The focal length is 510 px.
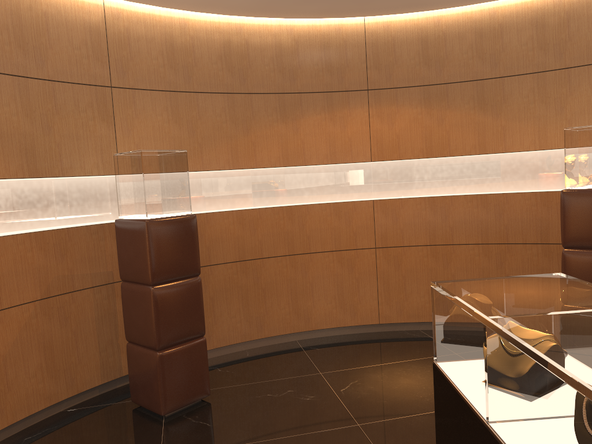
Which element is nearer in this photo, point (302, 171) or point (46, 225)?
point (46, 225)

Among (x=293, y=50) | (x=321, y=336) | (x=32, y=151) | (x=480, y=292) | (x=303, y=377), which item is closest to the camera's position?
(x=480, y=292)

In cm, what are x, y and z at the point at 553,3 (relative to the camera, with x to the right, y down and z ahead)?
(242, -205, 481)

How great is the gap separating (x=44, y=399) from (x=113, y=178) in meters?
1.82

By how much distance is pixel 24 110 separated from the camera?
3.79 meters

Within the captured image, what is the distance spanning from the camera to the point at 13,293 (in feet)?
12.1

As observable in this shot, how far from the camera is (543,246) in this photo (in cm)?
507

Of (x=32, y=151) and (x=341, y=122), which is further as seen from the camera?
(x=341, y=122)

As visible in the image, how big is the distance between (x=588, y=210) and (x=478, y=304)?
109 inches

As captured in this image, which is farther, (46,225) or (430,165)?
(430,165)

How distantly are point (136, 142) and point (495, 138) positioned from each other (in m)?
3.48

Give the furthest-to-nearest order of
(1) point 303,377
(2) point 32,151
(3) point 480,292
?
(1) point 303,377 > (2) point 32,151 > (3) point 480,292

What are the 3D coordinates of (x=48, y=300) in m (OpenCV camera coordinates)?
(-1.90, 0.61, 3.94)

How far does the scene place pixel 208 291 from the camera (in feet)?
16.4

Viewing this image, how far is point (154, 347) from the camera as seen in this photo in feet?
12.4

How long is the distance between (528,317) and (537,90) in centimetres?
394

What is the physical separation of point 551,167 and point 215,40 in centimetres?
347

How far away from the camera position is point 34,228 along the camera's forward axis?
152 inches

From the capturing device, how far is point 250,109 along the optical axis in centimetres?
512

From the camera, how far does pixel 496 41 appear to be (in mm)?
5061

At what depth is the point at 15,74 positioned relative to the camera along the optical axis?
3.74m

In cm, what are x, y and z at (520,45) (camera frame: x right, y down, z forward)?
(218, -172, 498)

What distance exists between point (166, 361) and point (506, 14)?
175 inches
